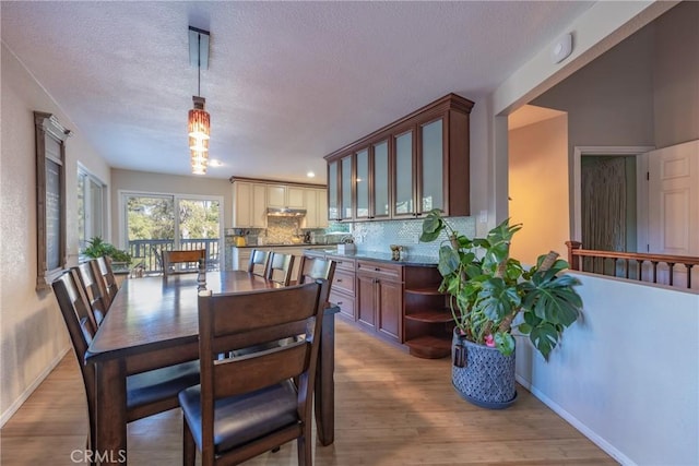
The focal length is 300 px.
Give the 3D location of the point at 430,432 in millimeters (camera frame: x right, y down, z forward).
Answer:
(464, 1139, 1690)

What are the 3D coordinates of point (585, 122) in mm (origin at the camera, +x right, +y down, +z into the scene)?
(2623, -1224, 3291)

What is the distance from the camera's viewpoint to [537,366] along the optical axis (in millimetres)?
2051

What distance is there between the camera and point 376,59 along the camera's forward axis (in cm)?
203

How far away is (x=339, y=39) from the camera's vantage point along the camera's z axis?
1.80 m

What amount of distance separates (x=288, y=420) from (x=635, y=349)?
1.64 m

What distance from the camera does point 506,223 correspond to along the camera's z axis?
1.92m

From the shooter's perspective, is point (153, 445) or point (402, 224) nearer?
point (153, 445)

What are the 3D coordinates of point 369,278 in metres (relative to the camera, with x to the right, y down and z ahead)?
(0.22, 0.50, 3.23)

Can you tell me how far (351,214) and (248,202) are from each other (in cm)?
297

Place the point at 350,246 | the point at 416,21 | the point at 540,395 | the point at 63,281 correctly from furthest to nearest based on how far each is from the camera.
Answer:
the point at 350,246
the point at 540,395
the point at 416,21
the point at 63,281

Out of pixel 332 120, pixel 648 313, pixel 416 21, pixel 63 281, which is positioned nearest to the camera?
pixel 63 281

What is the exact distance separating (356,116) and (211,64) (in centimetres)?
145

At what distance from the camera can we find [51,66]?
80.7 inches

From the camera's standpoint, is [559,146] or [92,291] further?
[559,146]

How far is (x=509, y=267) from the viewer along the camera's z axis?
1931 millimetres

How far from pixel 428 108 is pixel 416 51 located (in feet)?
3.00

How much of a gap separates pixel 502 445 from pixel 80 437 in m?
2.30

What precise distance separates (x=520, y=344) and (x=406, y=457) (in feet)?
4.17

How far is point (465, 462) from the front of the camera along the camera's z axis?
147 cm

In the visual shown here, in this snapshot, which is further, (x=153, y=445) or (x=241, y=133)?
(x=241, y=133)

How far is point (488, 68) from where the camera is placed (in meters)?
2.18

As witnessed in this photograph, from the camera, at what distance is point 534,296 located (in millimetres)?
1717
